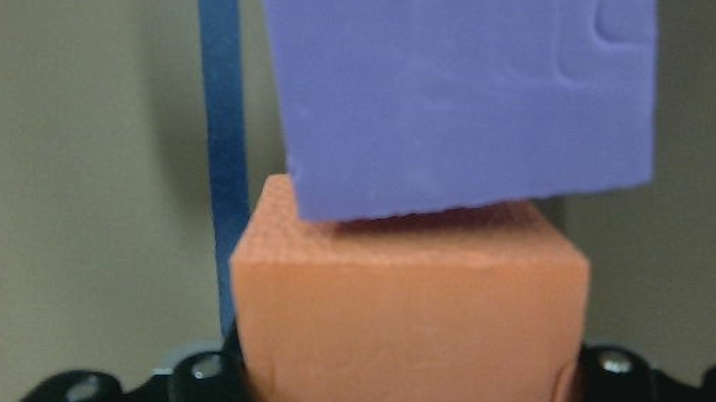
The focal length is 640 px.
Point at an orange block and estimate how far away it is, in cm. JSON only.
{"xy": [411, 343], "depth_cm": 11.0}
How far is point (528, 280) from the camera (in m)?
0.106
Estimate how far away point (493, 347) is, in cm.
11.0
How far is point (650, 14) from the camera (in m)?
0.095
